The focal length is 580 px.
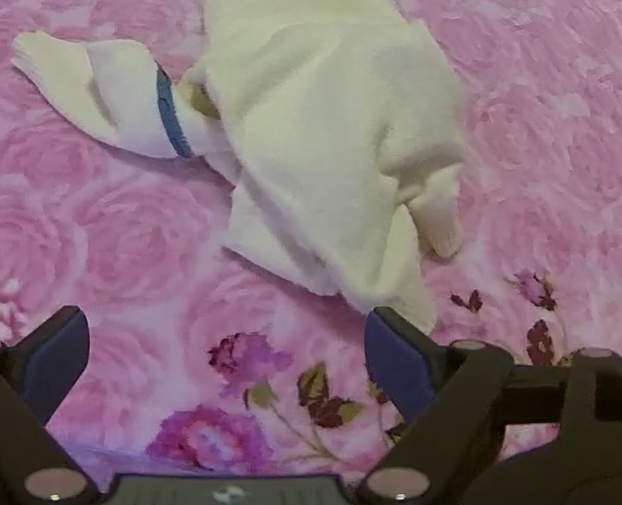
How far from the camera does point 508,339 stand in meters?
0.51

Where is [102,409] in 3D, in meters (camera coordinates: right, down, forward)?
(-0.166, 0.133, 0.444)

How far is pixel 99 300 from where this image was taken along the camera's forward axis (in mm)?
476

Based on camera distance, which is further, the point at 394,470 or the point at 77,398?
the point at 77,398

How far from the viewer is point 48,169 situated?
20.49 inches

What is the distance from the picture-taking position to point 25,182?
20.12 inches

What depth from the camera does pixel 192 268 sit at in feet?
1.64

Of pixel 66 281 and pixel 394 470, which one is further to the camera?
pixel 66 281

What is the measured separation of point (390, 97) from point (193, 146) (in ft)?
0.60

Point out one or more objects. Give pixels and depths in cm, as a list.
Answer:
- big pink blanket [591,84]: 66.5 cm

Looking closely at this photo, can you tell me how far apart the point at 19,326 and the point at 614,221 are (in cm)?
60.2

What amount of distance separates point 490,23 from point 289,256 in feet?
1.44

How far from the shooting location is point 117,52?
1.728 feet

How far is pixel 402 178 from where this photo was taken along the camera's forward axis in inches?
19.65

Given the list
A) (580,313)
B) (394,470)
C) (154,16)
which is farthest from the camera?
(154,16)

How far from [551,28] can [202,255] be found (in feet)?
1.82

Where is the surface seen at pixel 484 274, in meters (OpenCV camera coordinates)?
(0.164, 0.023, 0.533)

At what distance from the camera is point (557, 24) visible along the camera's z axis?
0.70m
